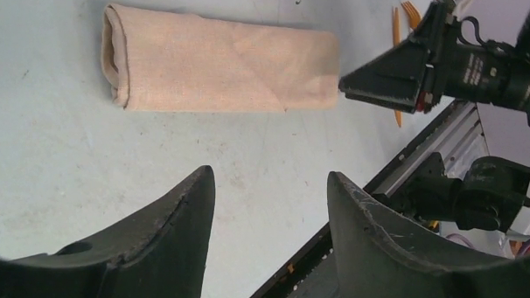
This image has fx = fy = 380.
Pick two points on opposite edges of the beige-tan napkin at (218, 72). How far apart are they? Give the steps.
Actual span ≈ 8.8 cm
Edges: (213, 111), (225, 21)
Span in pixels = sqrt((225 - 213)^2 + (111 - 21)^2) = 91 px
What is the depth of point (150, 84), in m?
0.300
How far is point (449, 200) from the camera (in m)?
0.507
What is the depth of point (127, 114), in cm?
30.3
